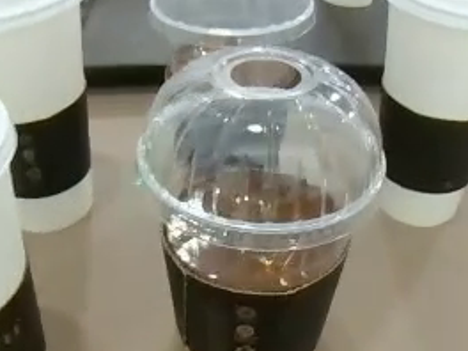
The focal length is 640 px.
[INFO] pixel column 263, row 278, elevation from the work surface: 120 mm
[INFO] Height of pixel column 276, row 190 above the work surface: 153 mm
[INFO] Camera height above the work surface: 279 mm
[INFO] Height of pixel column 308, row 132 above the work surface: 166 mm
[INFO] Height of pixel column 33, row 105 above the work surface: 101 mm
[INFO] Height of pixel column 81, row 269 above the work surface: 0 mm
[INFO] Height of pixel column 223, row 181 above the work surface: 155 mm
